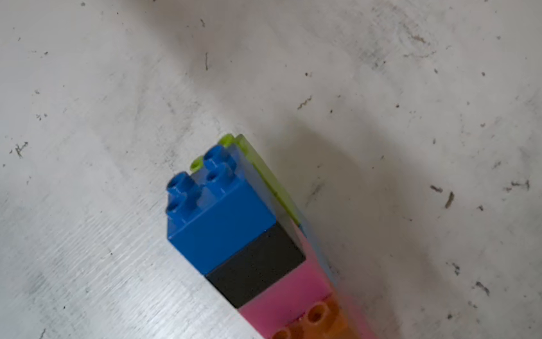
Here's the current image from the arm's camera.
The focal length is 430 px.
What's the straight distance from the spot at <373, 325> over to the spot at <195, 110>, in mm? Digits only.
161

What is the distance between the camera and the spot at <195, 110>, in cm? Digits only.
27.7

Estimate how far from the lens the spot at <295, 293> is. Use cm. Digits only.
15.4

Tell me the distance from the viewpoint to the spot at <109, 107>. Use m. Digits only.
0.297

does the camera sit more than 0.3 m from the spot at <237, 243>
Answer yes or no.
No

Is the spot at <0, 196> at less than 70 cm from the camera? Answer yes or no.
Yes

